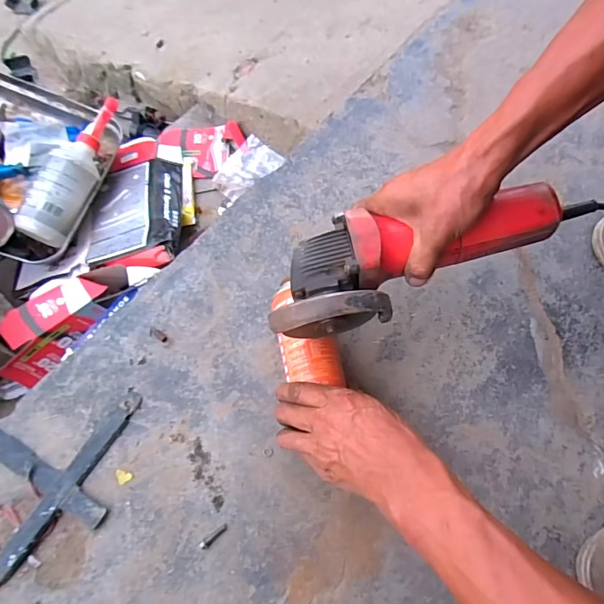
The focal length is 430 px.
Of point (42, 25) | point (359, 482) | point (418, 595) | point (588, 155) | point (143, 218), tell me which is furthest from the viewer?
point (42, 25)

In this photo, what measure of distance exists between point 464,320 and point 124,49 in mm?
1000

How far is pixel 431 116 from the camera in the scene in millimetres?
633

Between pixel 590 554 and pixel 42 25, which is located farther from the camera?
pixel 42 25

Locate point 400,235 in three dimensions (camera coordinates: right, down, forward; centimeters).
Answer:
(9.0, -5.9, 38.8)

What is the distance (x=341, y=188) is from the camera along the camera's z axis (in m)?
0.587

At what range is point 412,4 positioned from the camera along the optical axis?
76.4 cm

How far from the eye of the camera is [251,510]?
425 mm

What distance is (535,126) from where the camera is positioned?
0.325 metres

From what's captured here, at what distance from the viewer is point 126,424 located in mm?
470

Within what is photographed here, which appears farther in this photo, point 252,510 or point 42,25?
point 42,25

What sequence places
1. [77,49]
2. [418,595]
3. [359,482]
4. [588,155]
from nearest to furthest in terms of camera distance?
[359,482], [418,595], [588,155], [77,49]

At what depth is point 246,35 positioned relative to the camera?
878 millimetres

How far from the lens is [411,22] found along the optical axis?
0.731 meters

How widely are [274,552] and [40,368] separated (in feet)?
1.378

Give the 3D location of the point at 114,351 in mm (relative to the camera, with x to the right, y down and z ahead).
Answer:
(-215, 60, 508)

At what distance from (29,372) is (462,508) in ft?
1.912

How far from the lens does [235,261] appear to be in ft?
1.817

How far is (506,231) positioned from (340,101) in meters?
0.410

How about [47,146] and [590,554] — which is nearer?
[590,554]

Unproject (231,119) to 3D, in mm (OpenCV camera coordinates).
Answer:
(-118, -311, 781)

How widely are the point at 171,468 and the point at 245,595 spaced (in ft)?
0.476

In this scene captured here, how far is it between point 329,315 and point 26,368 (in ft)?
1.574
